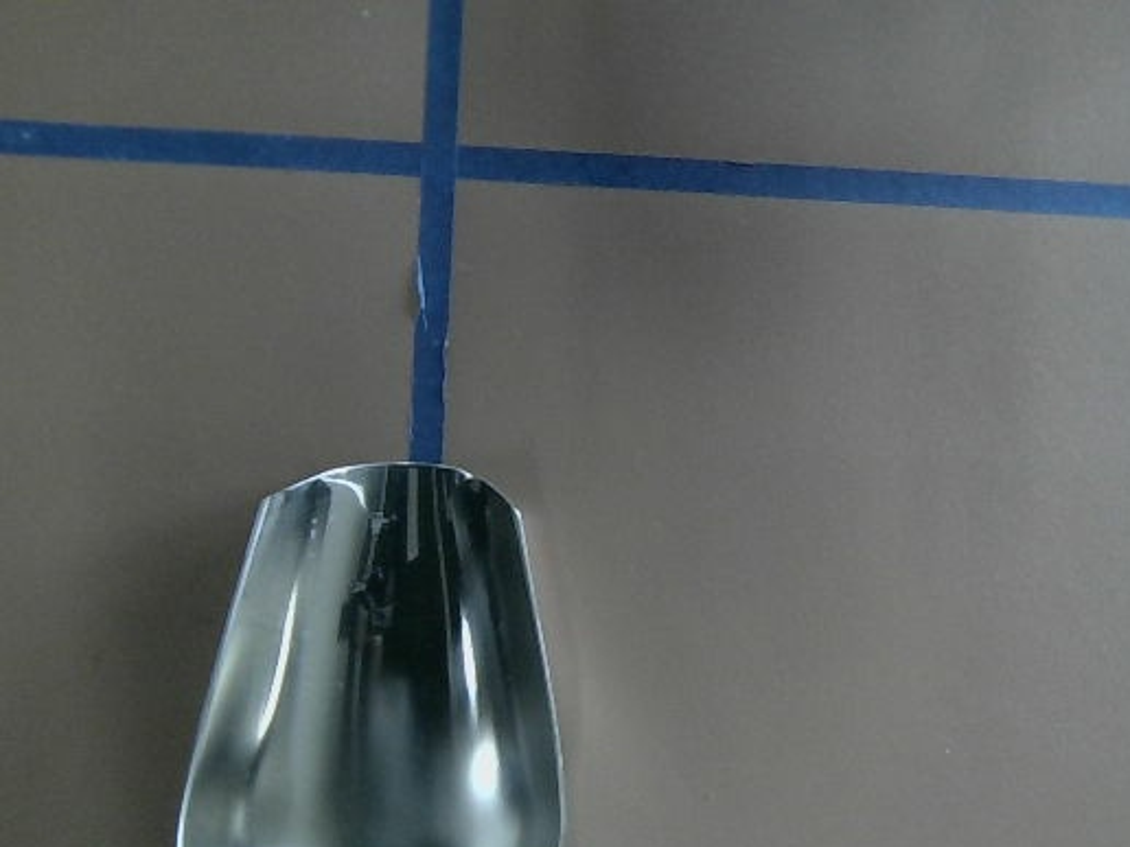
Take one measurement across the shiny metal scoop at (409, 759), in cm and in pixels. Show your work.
Physical size ≈ 9.7 cm
Edges: (202, 718), (559, 789)
Size in the image = √((559 − 202)² + (789 − 718)²) = 364 px
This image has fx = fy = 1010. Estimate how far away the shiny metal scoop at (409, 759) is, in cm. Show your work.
Distance = focal length × physical size / size in the image = 1010 × 9.7 / 364 = 26.9 cm
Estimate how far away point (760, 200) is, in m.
0.306
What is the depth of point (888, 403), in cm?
30.9
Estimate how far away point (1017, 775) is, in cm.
31.3
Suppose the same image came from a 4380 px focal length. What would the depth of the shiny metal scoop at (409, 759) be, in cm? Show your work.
Distance = focal length × physical size / size in the image = 4380 × 9.7 / 364 = 116.7 cm
